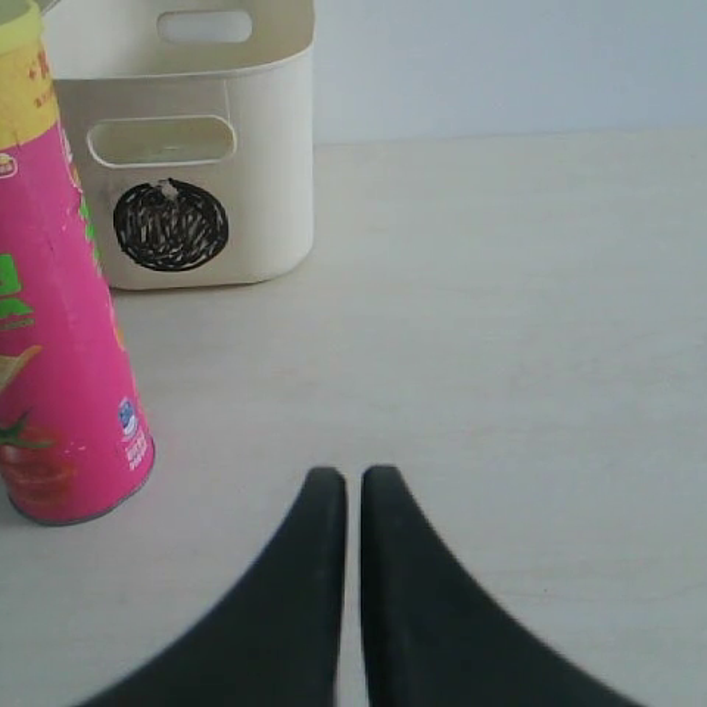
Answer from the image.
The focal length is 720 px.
Is the gripper's aim off the circle bin at (186, 95) by no more than 0.05 m? Return a boolean.
false
Is the circle bin at (186, 95) still farther away than 0.2 m along the line the tool tip is pointing? Return a boolean.
true
